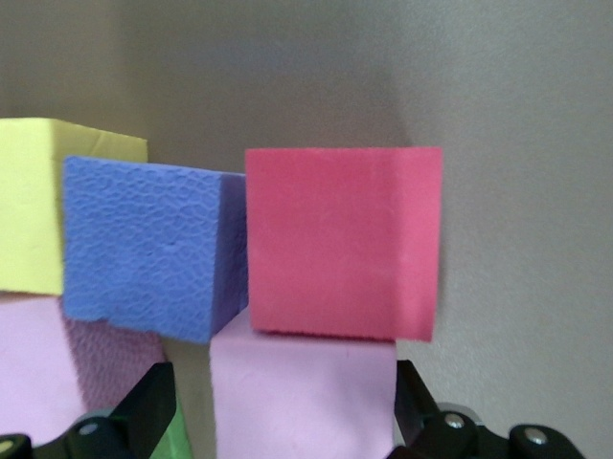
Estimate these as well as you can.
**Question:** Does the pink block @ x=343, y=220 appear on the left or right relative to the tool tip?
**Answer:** That's right.

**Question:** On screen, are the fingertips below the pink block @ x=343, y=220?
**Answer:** Yes.

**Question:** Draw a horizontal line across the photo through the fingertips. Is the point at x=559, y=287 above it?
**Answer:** Yes.

